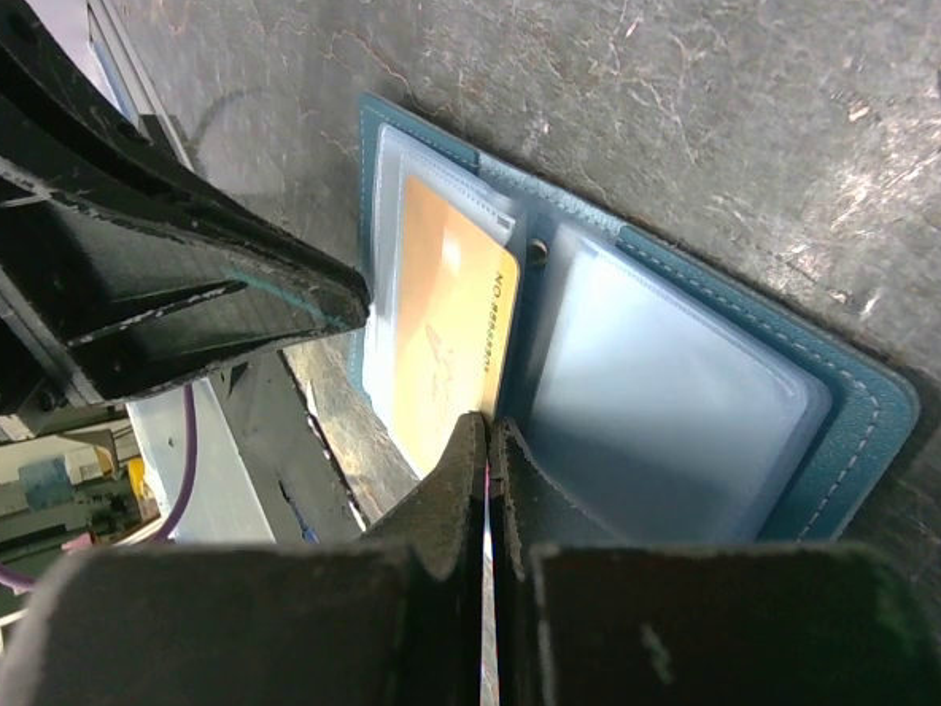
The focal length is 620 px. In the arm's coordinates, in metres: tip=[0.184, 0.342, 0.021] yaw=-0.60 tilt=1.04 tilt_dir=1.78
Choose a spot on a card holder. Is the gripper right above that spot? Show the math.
Card holder: at (868, 407)
Where the gripper would land: (525, 417)
Gap right in the picture ≈ 0.078 m
Gap up in the picture ≈ 0.024 m
Picture right, in the arm's axes = (cos(yaw), sin(yaw)) = (cos(-0.60), sin(-0.60)) = (0.825, -0.565)
Picture up, in the arm's axes = (-sin(yaw), cos(yaw)) = (0.565, 0.825)
Move = gap right * picture right + gap up * picture up = 0.078 * (0.825, -0.565) + 0.024 * (0.565, 0.825) = (0.078, -0.024) m
New position = tip + move = (0.184, 0.342) + (0.078, -0.024) = (0.262, 0.318) m
Length of the move = sqrt(0.078^2 + (-0.024)^2) = 0.082 m
Lined up (within 0.02 m)? 0.082 >= 0.02, so no
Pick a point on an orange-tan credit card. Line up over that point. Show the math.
Orange-tan credit card: at (458, 277)
Where the gripper would land: (525, 417)
Gap right in the picture ≈ -0.010 m
Gap up in the picture ≈ 0.036 m
Picture right, in the arm's axes = (cos(yaw), sin(yaw)) = (cos(-0.60), sin(-0.60)) = (0.825, -0.565)
Picture up, in the arm's axes = (-sin(yaw), cos(yaw)) = (0.565, 0.825)
Move = gap right * picture right + gap up * picture up = -0.010 * (0.825, -0.565) + 0.036 * (0.565, 0.825) = (0.012, 0.035) m
New position = tip + move = (0.184, 0.342) + (0.012, 0.035) = (0.196, 0.377) m
Length of the move = sqrt(0.012^2 + 0.035^2) = 0.037 m
Lined up to begin with (within 0.02 m)? 0.037 >= 0.02, so no
